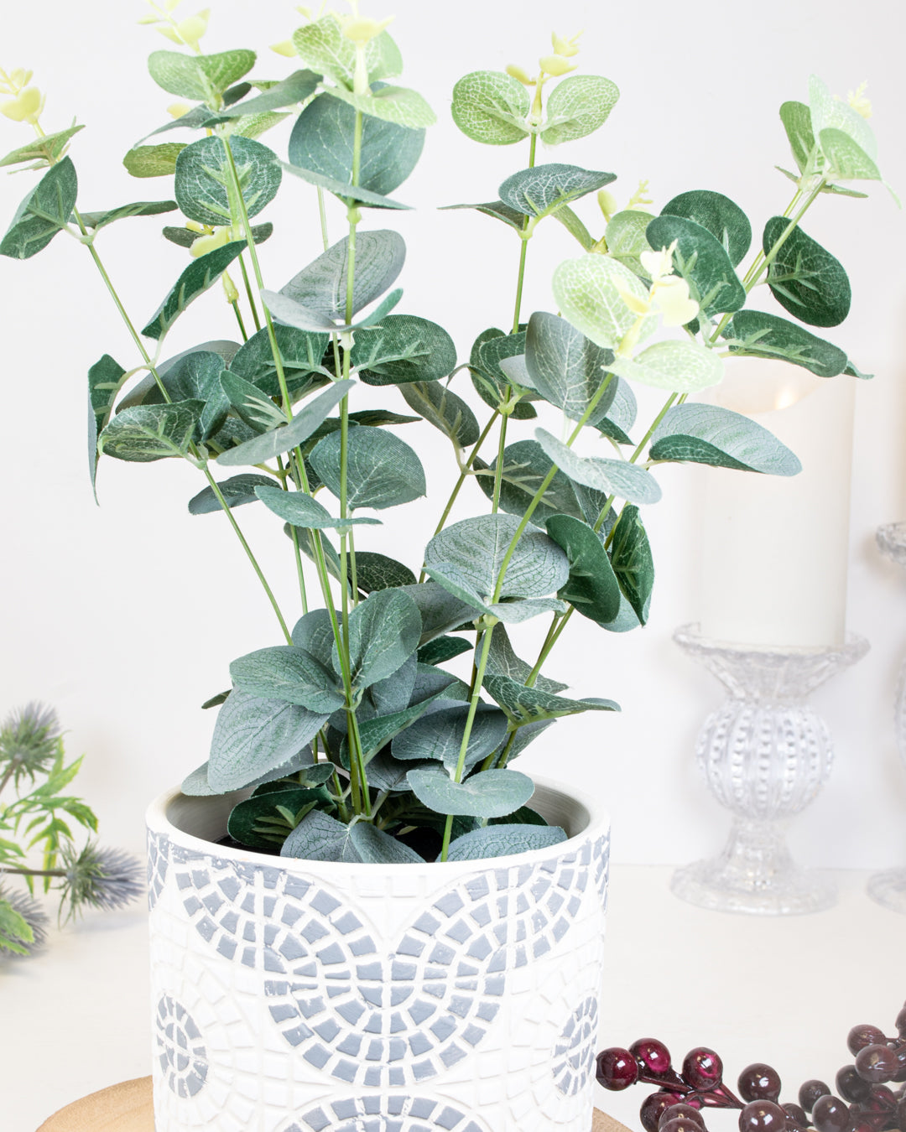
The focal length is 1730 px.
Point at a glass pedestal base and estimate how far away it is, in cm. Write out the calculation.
Position in the image: (753, 877)
Edges: (675, 872), (835, 886)
Size in the image = sqrt((835 - 675)^2 + (886 - 872)^2) = 161 px
Actual size: about 6.9 cm
Depth = focal length * actual size / size in the image = 1730 * 6.9 / 161 = 74.1 cm
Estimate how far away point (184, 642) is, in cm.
74.2
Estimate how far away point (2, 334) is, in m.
0.717
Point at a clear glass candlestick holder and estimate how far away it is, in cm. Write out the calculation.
Position in the image: (761, 772)
Edges: (752, 911), (770, 647)
Size in the image = sqrt((770 - 752)^2 + (911 - 647)^2) = 265 px
Actual size: about 11.3 cm
Depth = focal length * actual size / size in the image = 1730 * 11.3 / 265 = 73.8 cm
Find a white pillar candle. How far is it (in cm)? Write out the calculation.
Position in the image: (782, 514)
Edges: (768, 643), (795, 367)
Size in the image = sqrt((795 - 768)^2 + (643 - 367)^2) = 277 px
Actual size: about 11.4 cm
Depth = focal length * actual size / size in the image = 1730 * 11.4 / 277 = 71.2 cm
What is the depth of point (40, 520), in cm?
72.8
